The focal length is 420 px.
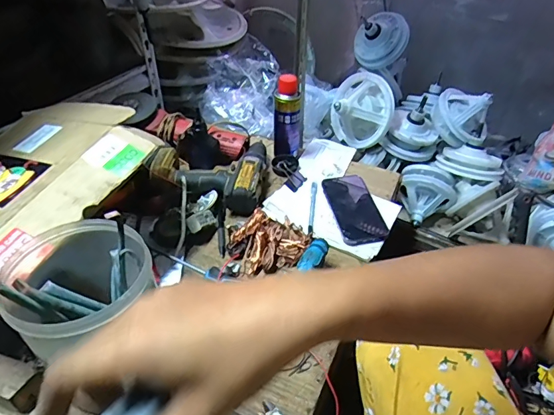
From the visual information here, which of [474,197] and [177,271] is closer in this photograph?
[177,271]

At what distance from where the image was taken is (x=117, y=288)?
434 mm

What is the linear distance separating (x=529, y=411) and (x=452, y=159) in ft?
1.650

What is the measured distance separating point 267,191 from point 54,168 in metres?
0.353

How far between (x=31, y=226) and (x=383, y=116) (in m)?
0.677

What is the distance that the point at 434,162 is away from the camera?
912mm

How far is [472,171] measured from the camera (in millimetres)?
869

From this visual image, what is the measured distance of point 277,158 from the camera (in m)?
0.861

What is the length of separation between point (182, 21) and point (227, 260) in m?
0.743

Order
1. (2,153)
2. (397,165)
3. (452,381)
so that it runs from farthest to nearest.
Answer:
1. (397,165)
2. (2,153)
3. (452,381)

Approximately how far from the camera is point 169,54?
107.1cm

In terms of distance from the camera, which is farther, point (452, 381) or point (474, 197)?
point (474, 197)

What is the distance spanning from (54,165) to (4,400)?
0.277 meters

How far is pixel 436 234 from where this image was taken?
90.4cm

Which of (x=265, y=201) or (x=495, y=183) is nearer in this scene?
(x=265, y=201)

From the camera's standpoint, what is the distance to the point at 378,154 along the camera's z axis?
0.967 meters

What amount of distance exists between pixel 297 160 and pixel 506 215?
447 mm

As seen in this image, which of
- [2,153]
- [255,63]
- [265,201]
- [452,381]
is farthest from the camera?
[255,63]

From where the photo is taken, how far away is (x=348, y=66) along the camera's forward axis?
1332mm

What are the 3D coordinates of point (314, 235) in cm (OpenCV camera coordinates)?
(6.4, 4.7, 69.8)

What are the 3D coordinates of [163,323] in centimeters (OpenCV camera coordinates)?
(-5.7, 5.9, 22.0)

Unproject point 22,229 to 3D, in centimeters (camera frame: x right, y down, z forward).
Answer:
(-28.3, 2.4, 49.9)

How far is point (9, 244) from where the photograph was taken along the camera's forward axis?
48.6cm
